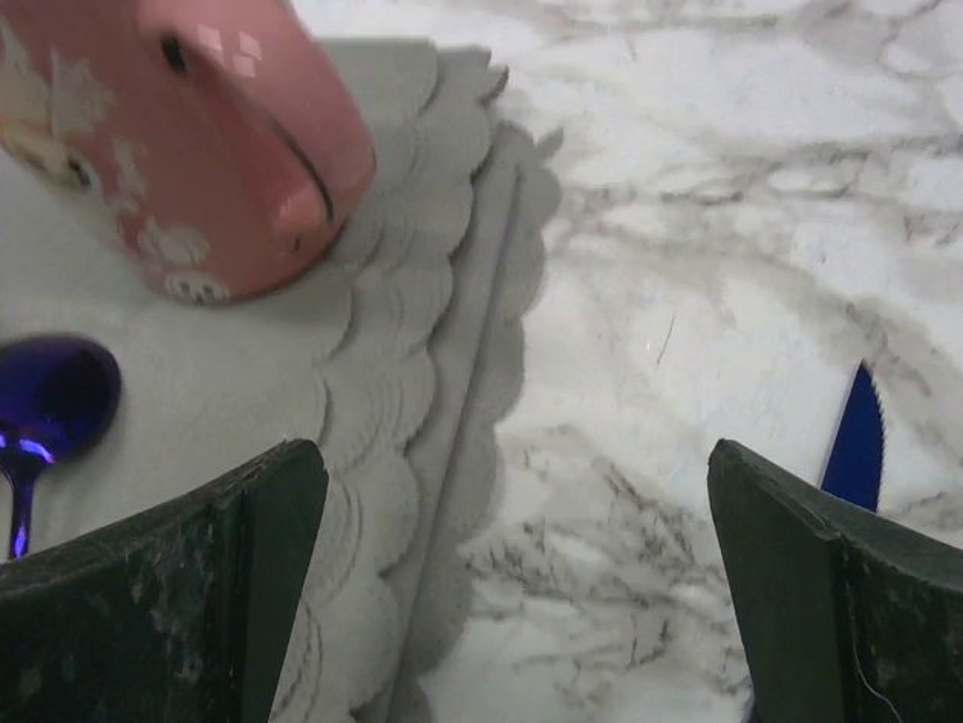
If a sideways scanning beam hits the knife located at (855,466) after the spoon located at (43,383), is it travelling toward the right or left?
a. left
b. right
b.
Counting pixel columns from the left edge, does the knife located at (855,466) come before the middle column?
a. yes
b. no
b.
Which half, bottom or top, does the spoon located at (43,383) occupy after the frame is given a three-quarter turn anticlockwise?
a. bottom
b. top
b.
